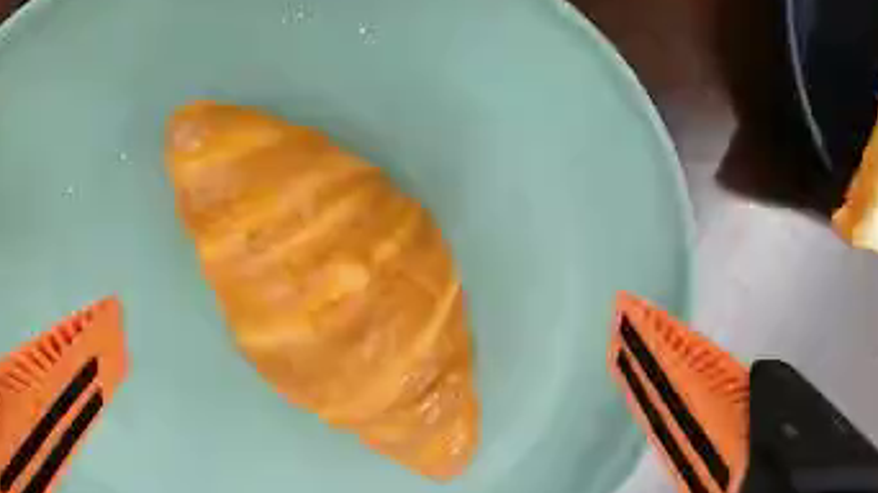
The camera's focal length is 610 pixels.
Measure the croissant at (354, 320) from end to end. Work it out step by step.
Real size ≈ 13.0 cm
Endpoints: (249, 109), (433, 476)
Size in pixels = √((433 - 249)² + (476 - 109)²) = 411 px
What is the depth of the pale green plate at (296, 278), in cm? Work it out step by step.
Real size ≈ 21.0 cm
Endpoints: (96, 428), (608, 45)
Size in pixels = √((608 - 96)² + (428 - 45)²) = 639 px
Depth = focal length × real size / size in pixels = 610 × 21.0 / 639 = 20.0 cm
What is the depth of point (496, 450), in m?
0.22
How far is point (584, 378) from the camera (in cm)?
21.6
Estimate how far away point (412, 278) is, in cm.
16.9
